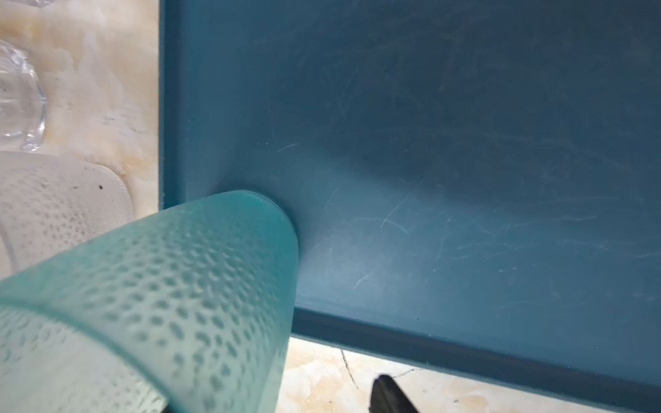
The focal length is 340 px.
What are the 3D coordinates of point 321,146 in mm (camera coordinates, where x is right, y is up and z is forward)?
(-6, 26, 158)

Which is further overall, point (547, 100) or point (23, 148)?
point (23, 148)

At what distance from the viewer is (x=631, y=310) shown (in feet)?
0.538

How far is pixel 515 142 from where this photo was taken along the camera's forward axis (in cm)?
15.2

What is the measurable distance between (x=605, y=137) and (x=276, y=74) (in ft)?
0.449

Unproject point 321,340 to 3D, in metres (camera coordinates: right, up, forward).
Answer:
(-0.006, -0.063, 0.171)

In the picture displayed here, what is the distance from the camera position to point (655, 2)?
13.9cm

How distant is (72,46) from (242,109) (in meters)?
0.098

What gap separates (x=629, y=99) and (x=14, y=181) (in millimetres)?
235

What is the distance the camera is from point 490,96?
0.489 feet

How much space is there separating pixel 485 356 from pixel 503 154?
0.090 meters

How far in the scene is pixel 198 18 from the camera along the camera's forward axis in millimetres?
149

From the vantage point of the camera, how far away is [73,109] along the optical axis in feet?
0.544

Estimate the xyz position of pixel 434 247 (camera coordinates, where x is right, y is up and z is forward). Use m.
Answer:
(0.047, -0.018, 0.165)

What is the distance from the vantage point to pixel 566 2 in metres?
0.141

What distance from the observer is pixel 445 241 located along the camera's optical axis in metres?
0.163

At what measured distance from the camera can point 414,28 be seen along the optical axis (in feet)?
0.476

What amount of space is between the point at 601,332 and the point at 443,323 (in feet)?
0.214
